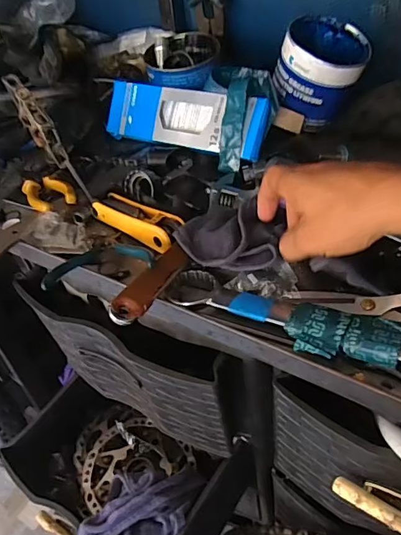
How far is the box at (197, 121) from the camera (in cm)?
56.5
